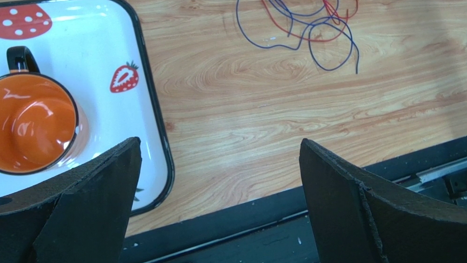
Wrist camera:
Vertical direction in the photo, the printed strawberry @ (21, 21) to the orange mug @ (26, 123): down.
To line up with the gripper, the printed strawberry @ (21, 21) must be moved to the right in this image.
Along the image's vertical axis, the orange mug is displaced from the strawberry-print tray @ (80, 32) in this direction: down.
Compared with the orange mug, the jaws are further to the right in the image.
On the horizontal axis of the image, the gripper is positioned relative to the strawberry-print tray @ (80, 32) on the right.
